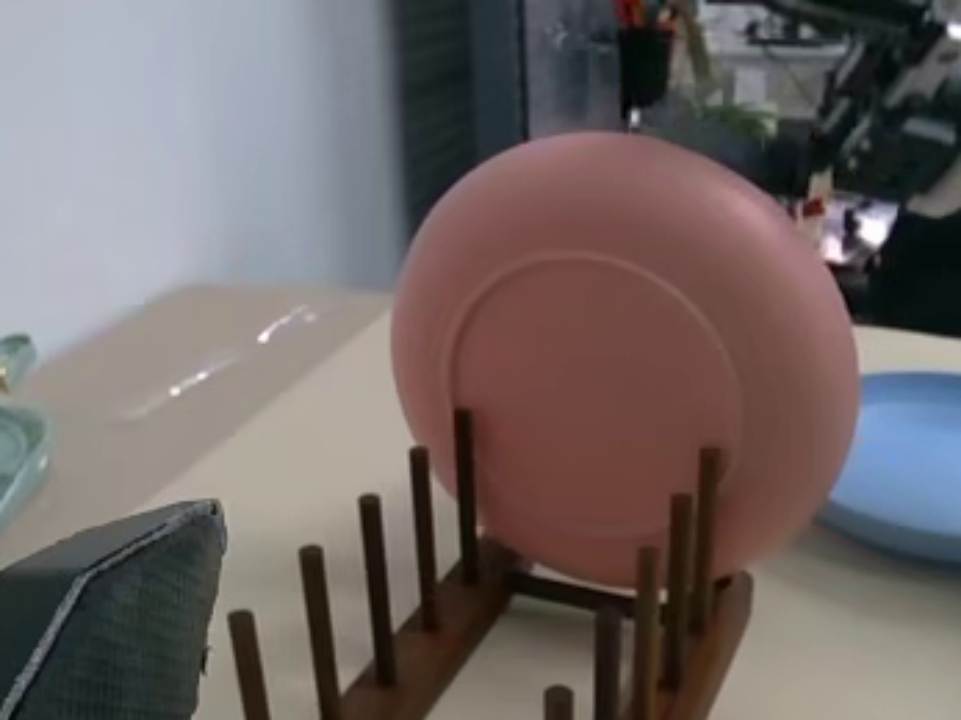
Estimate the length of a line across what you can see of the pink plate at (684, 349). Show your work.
Actual size ~ 17.4 cm
Edges: (398, 381), (850, 331)
Size in pixels = sqrt((850 - 398)**2 + (381 - 331)**2) = 455 px
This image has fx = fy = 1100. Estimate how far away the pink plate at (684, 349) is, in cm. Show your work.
Depth = focal length * actual size / size in pixels = 1100 * 17.4 / 455 = 42.1 cm
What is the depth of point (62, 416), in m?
0.669
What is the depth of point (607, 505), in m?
0.423
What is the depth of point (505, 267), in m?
0.393
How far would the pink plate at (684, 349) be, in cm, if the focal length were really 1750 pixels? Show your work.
Depth = focal length * actual size / size in pixels = 1750 * 17.4 / 455 = 66.9 cm
